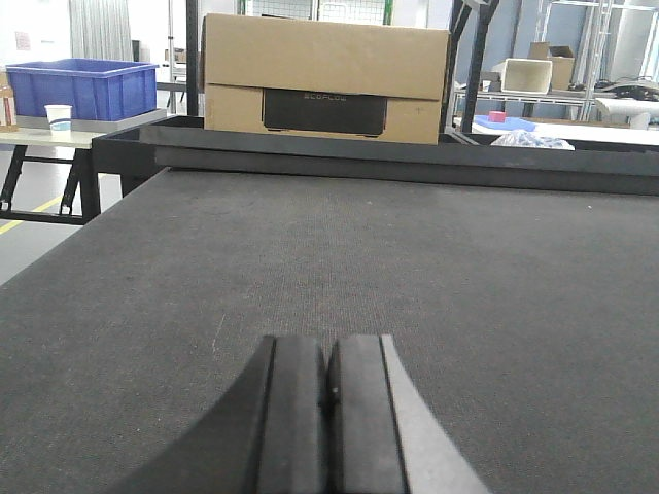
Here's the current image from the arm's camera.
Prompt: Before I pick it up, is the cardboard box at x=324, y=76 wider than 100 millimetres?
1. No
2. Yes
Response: 2

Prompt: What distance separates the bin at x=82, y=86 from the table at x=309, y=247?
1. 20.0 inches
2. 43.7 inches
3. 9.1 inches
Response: 2

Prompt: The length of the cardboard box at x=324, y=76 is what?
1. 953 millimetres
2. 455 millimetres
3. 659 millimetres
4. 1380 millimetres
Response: 2

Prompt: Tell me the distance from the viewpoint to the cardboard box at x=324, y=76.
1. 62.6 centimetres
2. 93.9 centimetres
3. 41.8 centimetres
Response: 2

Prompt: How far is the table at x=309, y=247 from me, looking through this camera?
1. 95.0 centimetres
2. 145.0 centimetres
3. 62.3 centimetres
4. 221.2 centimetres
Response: 3

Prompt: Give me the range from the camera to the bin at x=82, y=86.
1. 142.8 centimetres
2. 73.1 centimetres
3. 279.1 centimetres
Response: 1

